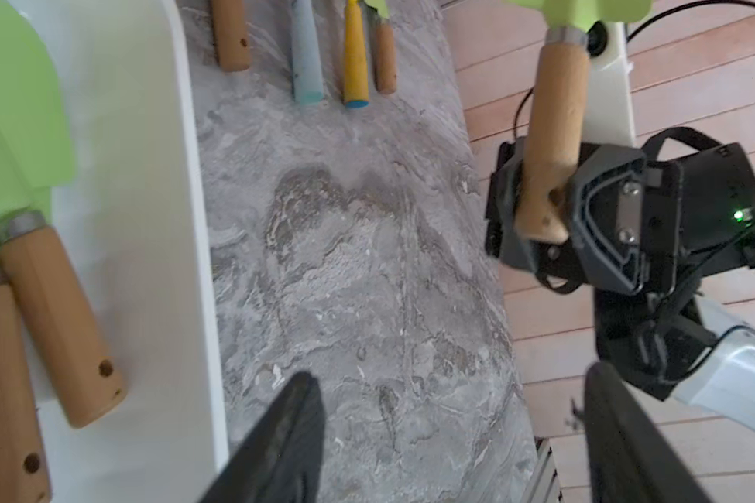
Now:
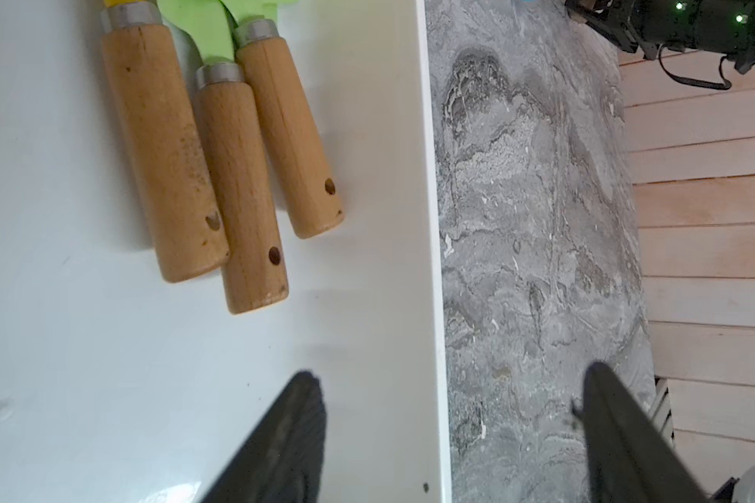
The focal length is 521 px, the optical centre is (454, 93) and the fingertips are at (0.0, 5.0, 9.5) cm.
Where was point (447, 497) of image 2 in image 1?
out of view
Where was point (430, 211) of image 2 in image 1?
[212, 373]
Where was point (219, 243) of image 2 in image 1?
out of view
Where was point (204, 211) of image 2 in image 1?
out of view
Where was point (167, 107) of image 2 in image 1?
out of view
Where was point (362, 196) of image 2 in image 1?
[144, 369]
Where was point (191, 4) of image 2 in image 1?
out of view
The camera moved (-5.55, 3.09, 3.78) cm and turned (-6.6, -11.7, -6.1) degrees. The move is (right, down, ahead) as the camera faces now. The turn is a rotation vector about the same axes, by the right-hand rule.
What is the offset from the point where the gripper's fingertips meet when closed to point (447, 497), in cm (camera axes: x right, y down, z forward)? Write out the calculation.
Match in image 1: out of view, so can't triangulate
Depth by eye ≈ 20.1 cm
Right of the camera ≈ -0.2 cm
Down from the camera ≈ 14.6 cm
From the fingertips = (right, down, depth) − fingertips = (-0.2, 14.6, 20.1) − (0.0, 5.0, 9.5) = (-0.2, 9.6, 10.6) cm
Is that point where the fingertips would close? no
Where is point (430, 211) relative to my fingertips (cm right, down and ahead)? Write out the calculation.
Match in image 1: (212, 373)
Lens distortion: small
Corrected for the turn = (212, 373) rotated by (6.6, 11.7, 6.1) degrees = (318, 265)
Disparity in x = 318 − 430 = -112 px
Pixels from centre = 318 − 454 = -136 px
Depth = (focal length × move right − pixels from centre × move ahead) ÷ disparity = (521 × (-5.55) − (-136) × 3.78) ÷ (-112) = (-2891.55 − (-514.08)) ÷ (-112) = -2377.47 ÷ (-112) = 21.2 cm
Right of the camera ≈ -0.9 cm
Down from the camera ≈ 4.5 cm
From the fingertips = (right, down, depth) − fingertips = (-0.9, 4.5, 21.2) − (0.0, 5.0, 9.5) = (-0.9, -0.5, 11.7) cm
Is that point where the fingertips would close? no
